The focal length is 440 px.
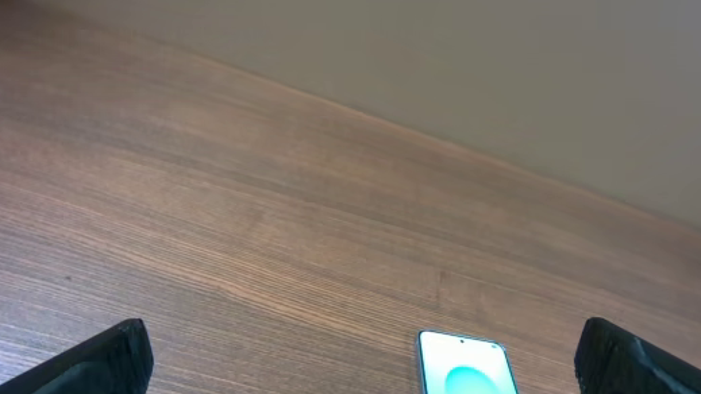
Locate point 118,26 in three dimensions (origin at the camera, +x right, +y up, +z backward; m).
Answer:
(-0.319, 0.235, -0.605)

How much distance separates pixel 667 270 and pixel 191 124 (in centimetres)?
57.3

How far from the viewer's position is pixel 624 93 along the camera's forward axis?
55.3 centimetres

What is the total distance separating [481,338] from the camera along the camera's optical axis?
0.34m

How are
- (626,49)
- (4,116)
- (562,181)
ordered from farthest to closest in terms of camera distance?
1. (562,181)
2. (626,49)
3. (4,116)

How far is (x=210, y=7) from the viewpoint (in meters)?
0.57

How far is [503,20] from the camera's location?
1.732ft

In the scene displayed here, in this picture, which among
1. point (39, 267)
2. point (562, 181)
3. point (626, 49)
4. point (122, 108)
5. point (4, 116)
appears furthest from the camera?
point (562, 181)

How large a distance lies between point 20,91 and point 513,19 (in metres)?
0.54

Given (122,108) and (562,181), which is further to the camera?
(562,181)

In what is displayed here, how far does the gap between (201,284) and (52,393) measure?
24.4 cm

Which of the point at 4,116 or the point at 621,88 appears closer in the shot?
the point at 4,116

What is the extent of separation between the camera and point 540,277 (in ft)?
1.39

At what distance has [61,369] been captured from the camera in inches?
2.83

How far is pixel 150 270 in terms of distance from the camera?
30.2 centimetres

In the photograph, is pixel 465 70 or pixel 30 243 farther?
pixel 465 70

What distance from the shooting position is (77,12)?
60.2cm

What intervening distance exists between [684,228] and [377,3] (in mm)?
545

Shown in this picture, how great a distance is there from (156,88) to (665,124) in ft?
2.13

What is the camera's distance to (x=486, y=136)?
0.61m

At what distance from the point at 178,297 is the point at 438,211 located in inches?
10.80

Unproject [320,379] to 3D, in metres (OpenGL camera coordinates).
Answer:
(-0.018, -0.113, -0.273)

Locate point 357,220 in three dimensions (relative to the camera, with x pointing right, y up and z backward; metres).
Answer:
(0.007, -0.022, -0.412)
